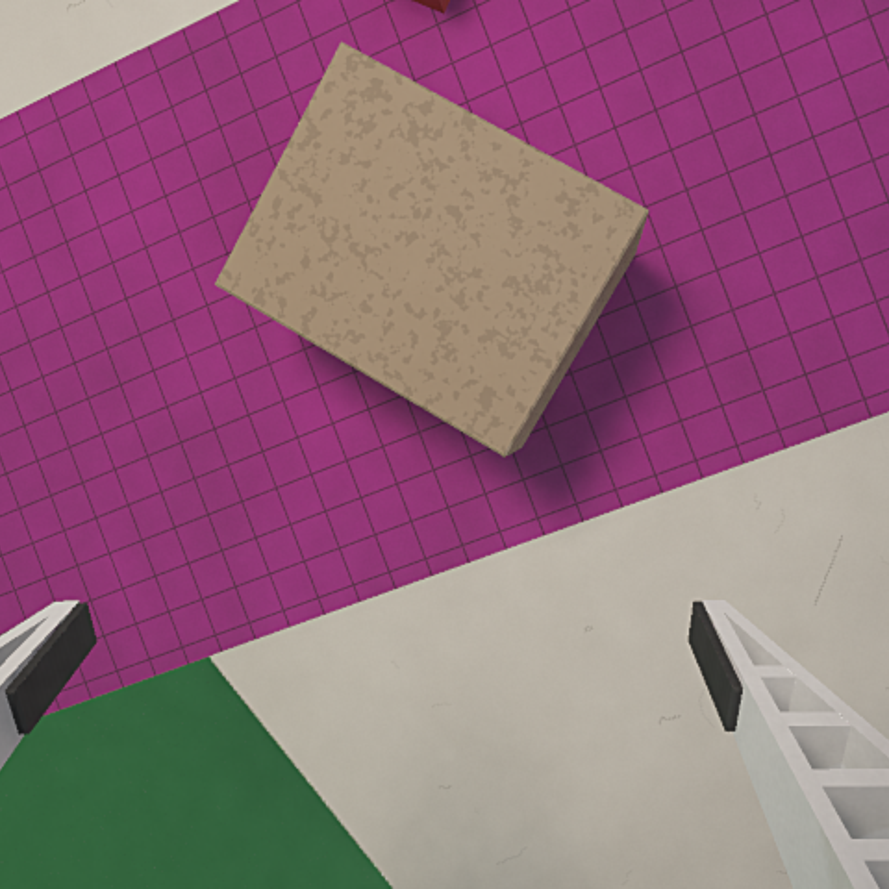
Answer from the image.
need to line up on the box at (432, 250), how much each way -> right by 0.1 in; up by 1.8 in
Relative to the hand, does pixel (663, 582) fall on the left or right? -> right
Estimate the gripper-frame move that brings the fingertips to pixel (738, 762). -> right by 4.5 in; down by 5.6 in; forward by 4.1 in
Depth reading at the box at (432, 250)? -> 8.9 in
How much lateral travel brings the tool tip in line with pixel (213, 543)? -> left by 3.7 in
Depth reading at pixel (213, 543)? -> 12.1 in
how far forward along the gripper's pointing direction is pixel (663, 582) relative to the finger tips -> 5.2 in
